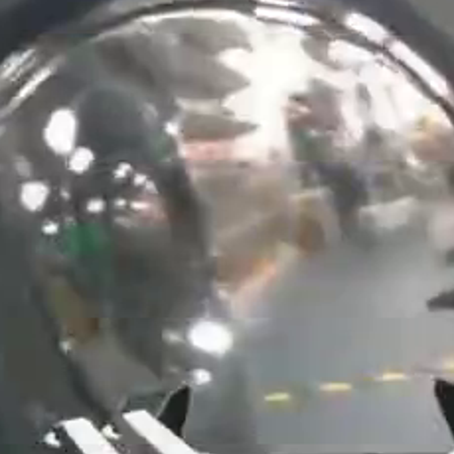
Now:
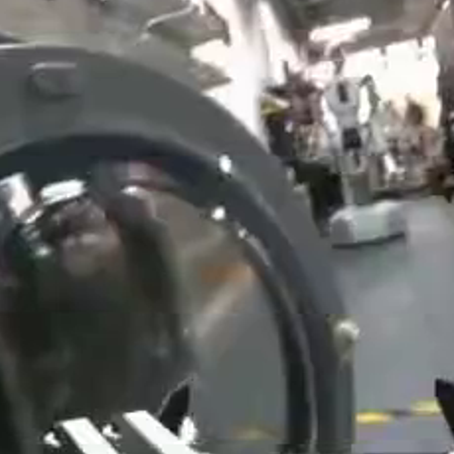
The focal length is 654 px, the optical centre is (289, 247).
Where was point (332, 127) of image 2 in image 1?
[356, 126]
